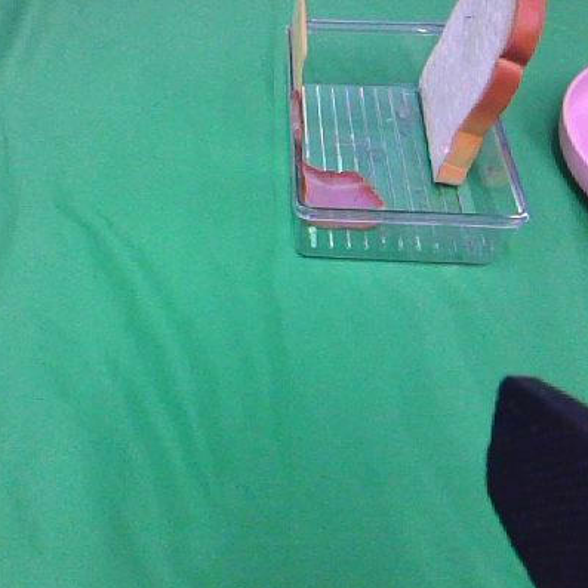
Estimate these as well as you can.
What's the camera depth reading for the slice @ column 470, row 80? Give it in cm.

46.1

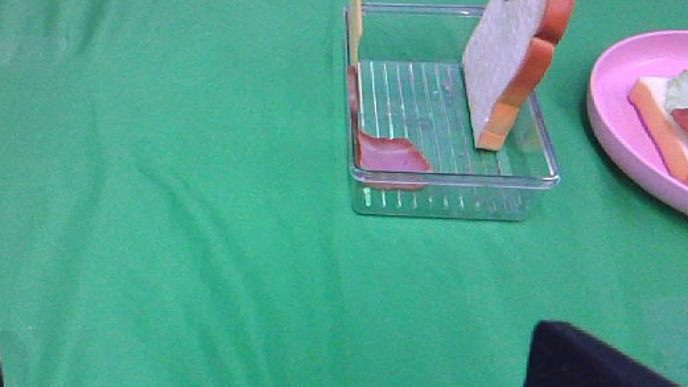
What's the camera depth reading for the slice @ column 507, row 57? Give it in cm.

46.0

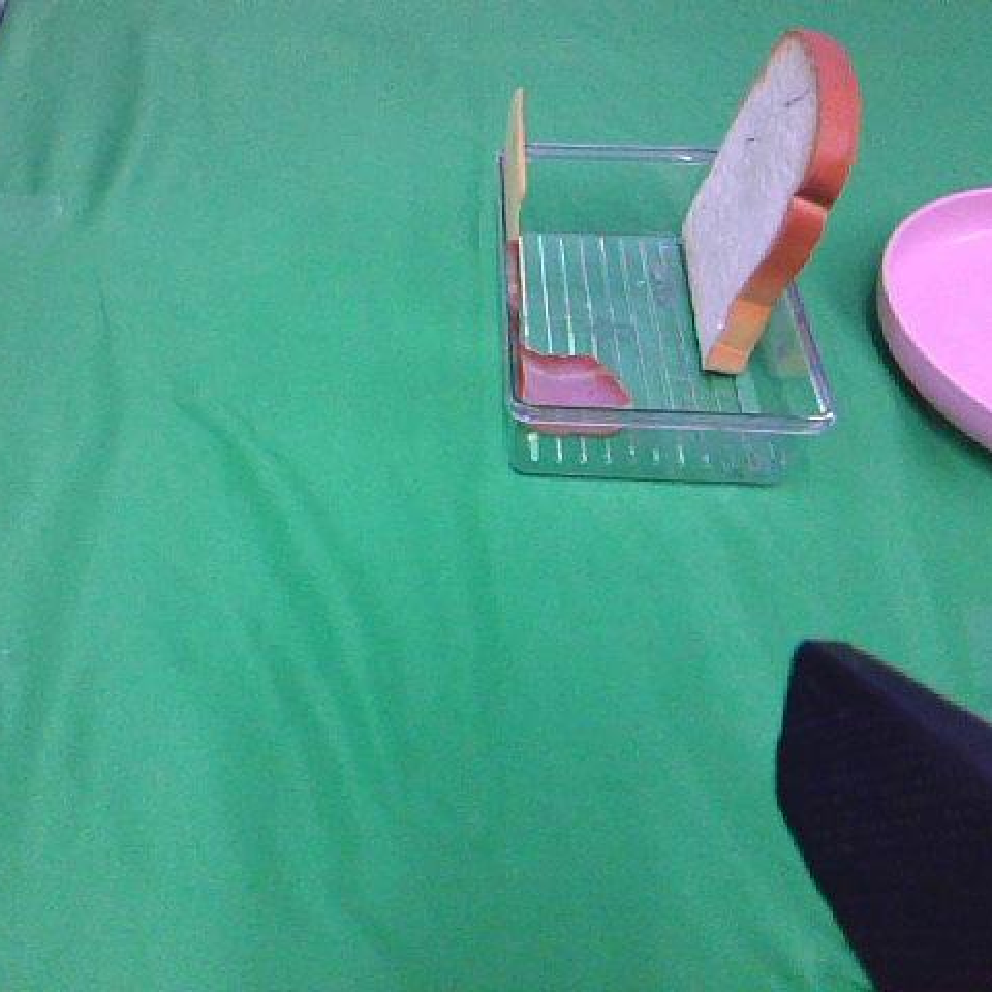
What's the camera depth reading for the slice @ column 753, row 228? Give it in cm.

46.0

